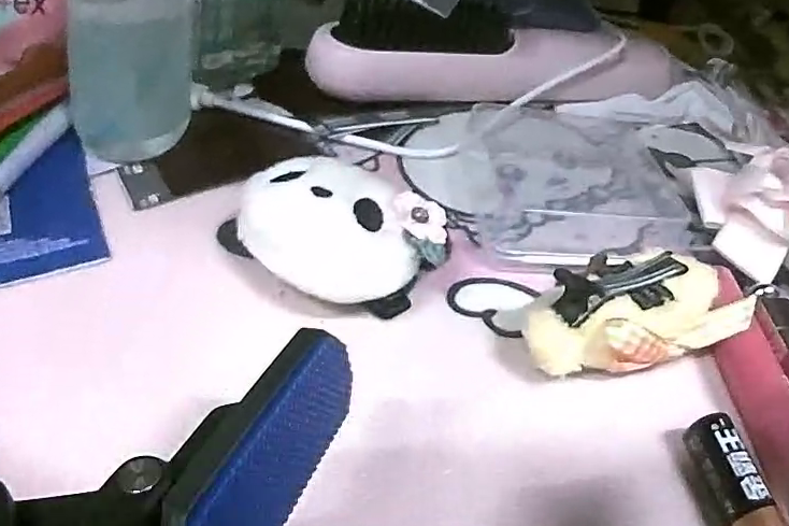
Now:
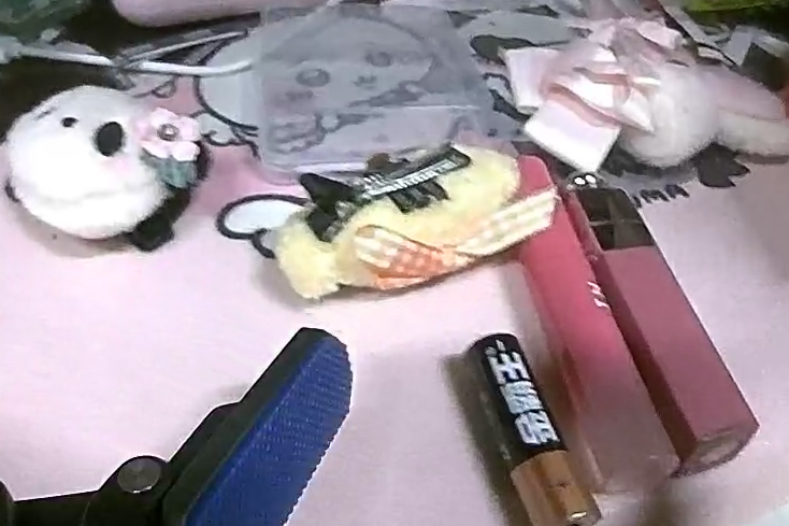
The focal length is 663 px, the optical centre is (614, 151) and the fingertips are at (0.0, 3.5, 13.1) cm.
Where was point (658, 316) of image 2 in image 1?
out of view
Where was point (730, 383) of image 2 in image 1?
out of view
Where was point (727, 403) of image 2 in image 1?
out of view
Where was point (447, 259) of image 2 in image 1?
[670, 350]
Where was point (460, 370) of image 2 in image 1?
[685, 441]
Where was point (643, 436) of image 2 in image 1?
out of view
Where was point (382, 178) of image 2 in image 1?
[615, 277]
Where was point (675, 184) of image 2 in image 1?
out of view
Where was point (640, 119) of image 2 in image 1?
out of view
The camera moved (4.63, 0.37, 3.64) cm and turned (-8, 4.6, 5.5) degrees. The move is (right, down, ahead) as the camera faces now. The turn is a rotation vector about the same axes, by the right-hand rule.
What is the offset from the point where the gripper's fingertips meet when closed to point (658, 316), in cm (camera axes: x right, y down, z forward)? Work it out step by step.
In image 1: out of view, so can't triangulate
Depth ~ 15.7 cm
Right of the camera = (x - centre x) * depth / focal length = (658 - 614) * 15.7 / 663 = 1.0 cm
Down from the camera = (y - centre y) * depth / focal length = (316 - 151) * 15.7 / 663 = 3.9 cm
Offset = (right, down, depth) - fingertips = (1.0, 3.9, 15.7) - (0.0, 3.5, 13.1) = (1.0, 0.4, 2.6) cm
Would closing now pinch that exact spot? no
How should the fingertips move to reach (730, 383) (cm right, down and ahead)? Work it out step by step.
In image 1: out of view, so can't triangulate
Depth ~ 14.4 cm
Right of the camera ~ 2.7 cm
Down from the camera ~ 5.3 cm
Offset = (right, down, depth) - fingertips = (2.7, 5.3, 14.4) - (0.0, 3.5, 13.1) = (2.7, 1.8, 1.3) cm
Would closing now pinch that exact spot? no
